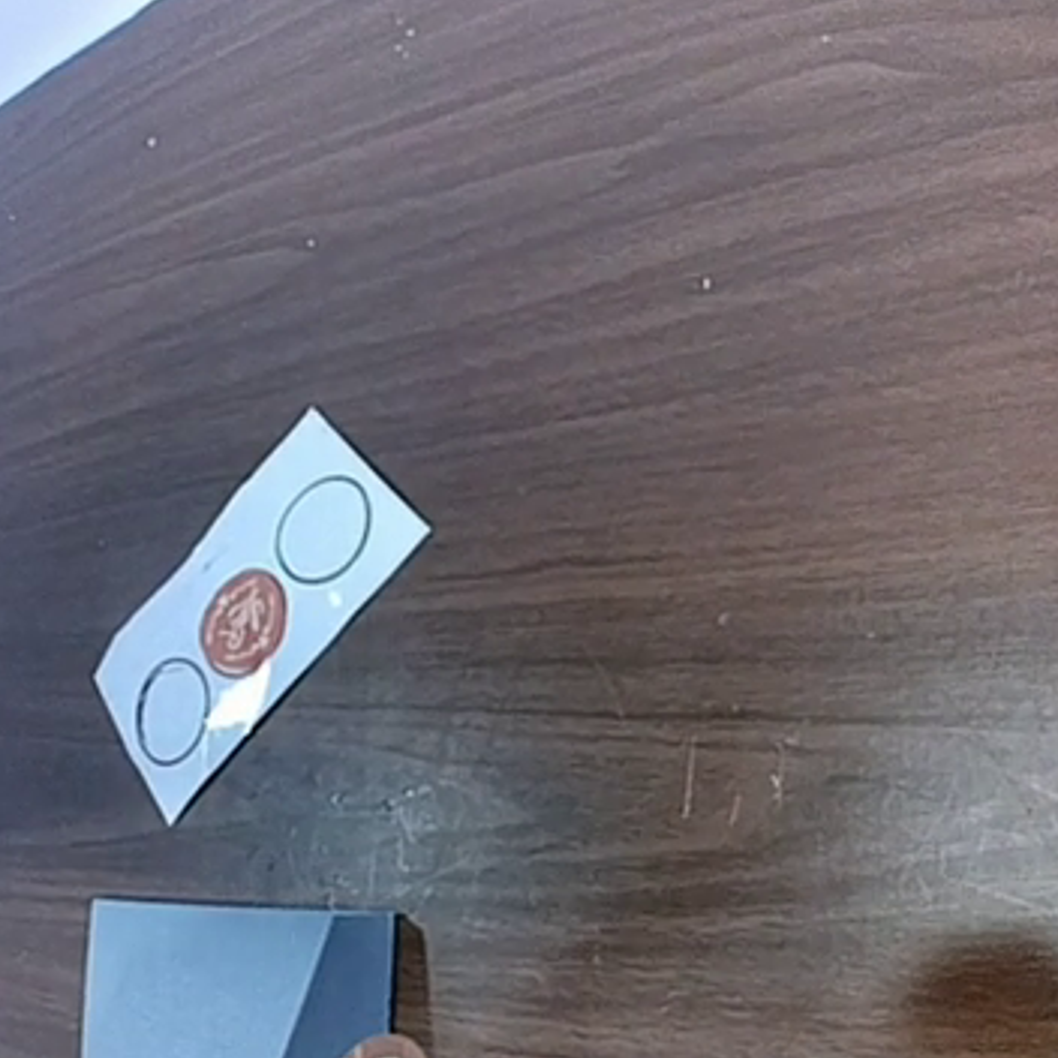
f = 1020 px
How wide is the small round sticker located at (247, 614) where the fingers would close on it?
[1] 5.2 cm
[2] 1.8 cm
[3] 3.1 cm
3
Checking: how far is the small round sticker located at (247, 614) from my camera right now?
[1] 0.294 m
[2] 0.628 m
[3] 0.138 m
1
